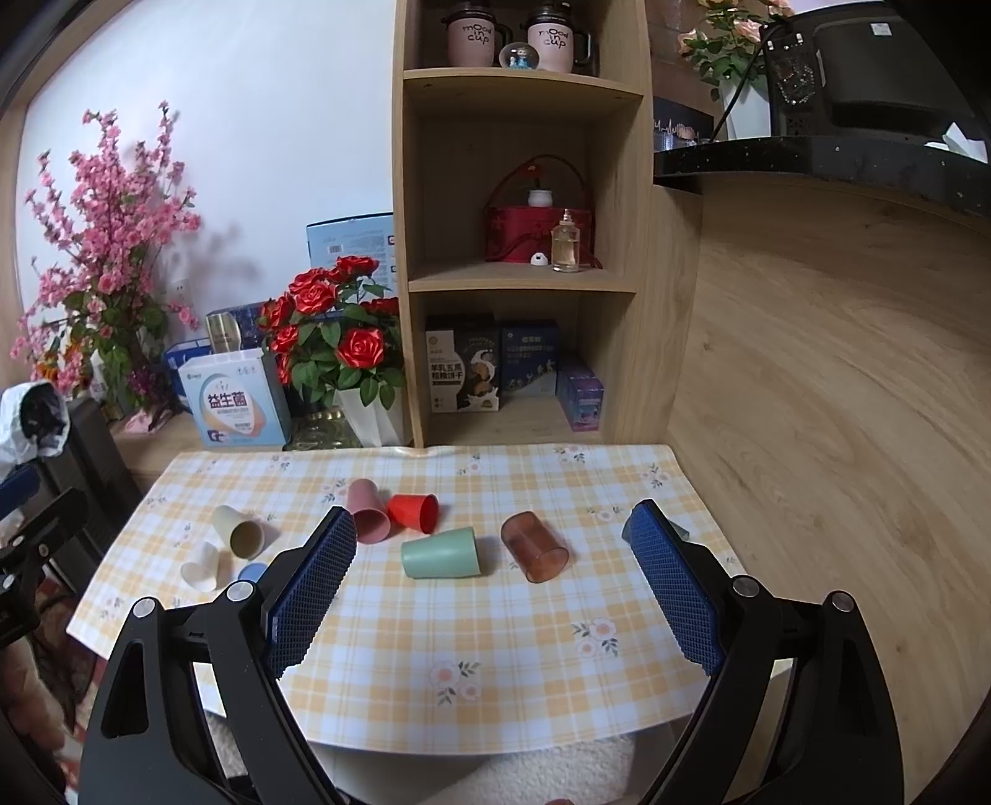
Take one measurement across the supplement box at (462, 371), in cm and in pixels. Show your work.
Physical span ≈ 23.6 cm
Endpoints: (461, 316), (464, 410)
Apparent span = √((464 − 461)² + (410 − 316)²) = 94 px
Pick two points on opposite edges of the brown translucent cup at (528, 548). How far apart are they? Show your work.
Physical span ≈ 6.2 cm
Endpoints: (514, 559), (551, 534)
Apparent span = √((551 − 514)² + (559 − 534)²) = 45 px
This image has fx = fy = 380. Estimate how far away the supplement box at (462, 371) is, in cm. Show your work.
Distance from the camera = focal length × physical span / apparent span = 380 × 23.6 / 94 = 95.4 cm
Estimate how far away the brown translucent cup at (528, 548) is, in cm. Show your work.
Distance from the camera = focal length × physical span / apparent span = 380 × 6.2 / 45 = 52.4 cm
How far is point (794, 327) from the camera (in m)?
0.389
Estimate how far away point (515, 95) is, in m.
0.533
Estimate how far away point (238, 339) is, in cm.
81.6
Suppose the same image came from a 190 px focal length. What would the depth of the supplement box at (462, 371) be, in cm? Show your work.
Distance from the camera = focal length × physical span / apparent span = 190 × 23.6 / 94 = 47.7 cm
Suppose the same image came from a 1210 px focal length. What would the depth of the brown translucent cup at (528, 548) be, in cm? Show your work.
Distance from the camera = focal length × physical span / apparent span = 1210 × 6.2 / 45 = 166.7 cm
